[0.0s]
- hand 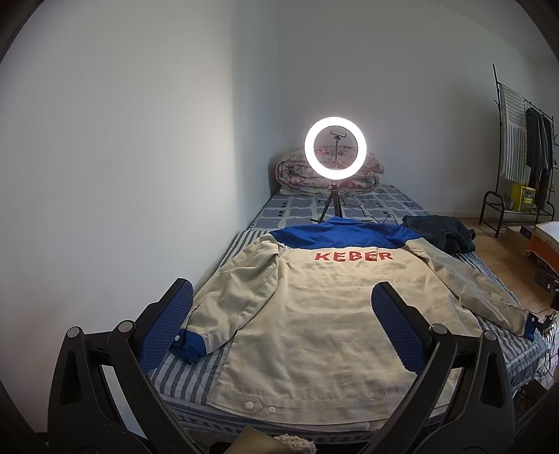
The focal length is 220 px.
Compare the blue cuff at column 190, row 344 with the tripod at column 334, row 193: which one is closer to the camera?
the blue cuff
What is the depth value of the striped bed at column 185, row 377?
roughly 30.1 cm
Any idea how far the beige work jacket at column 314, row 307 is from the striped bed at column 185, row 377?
roughly 33.9 cm
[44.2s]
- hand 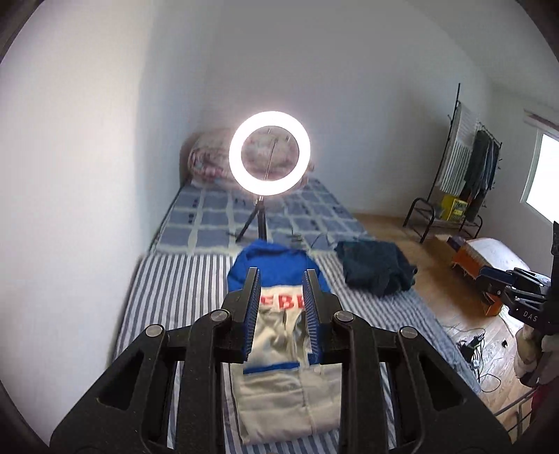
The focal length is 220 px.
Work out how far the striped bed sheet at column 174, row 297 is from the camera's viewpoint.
roughly 51.1 cm
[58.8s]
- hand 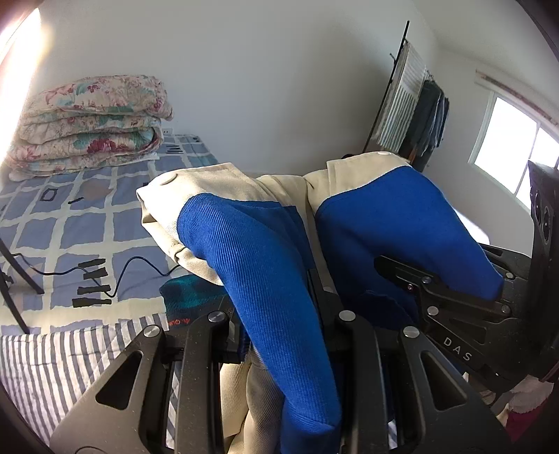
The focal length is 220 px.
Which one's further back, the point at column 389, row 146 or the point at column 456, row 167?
the point at column 456, row 167
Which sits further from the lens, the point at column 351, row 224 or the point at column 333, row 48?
the point at column 333, row 48
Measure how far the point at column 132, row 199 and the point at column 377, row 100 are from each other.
roughly 221.8 cm
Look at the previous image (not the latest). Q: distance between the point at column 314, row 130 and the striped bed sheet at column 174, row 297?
roughly 166.3 cm
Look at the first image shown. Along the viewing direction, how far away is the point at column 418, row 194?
roughly 185.8 cm
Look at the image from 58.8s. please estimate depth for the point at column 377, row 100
roughly 175.5 cm
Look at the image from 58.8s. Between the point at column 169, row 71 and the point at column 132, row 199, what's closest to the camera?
the point at column 132, row 199
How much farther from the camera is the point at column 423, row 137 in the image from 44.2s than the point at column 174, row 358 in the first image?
152.4 cm
